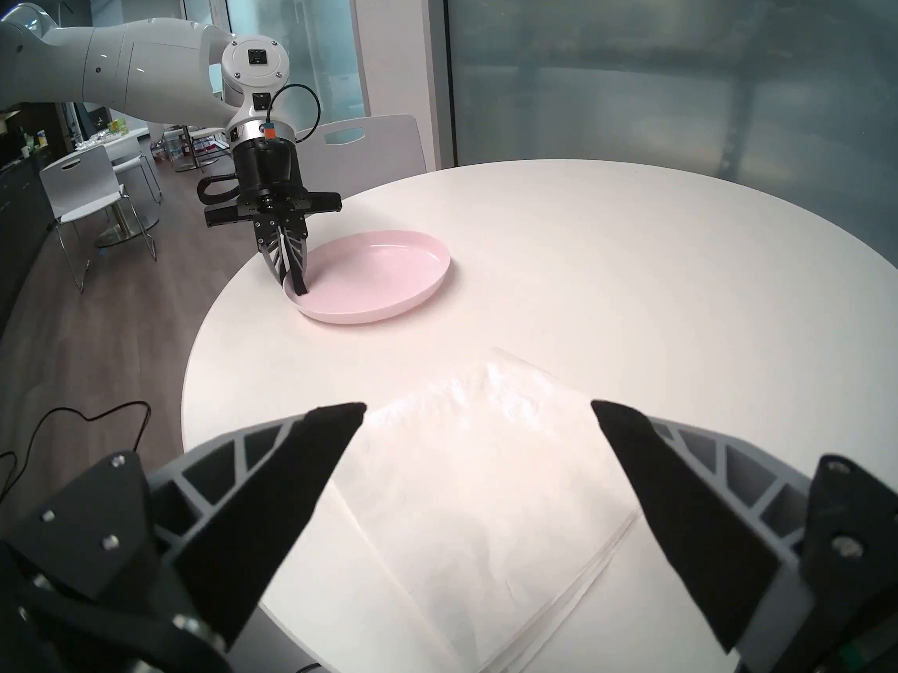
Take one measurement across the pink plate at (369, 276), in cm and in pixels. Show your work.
Actual span ≈ 18.9 cm
Edge pixels: (286, 294), (449, 259)
Apparent span = √((449 - 286)² + (294 - 259)²) = 167 px
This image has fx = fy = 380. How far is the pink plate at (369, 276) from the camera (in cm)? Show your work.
Depth = focal length · actual span / apparent span = 380 · 18.9 / 167 = 43.0 cm
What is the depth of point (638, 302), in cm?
38.2
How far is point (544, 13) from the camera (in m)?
0.925
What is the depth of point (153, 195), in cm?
348.1
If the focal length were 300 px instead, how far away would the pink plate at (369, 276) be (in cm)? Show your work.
Depth = focal length · actual span / apparent span = 300 · 18.9 / 167 = 34.0 cm
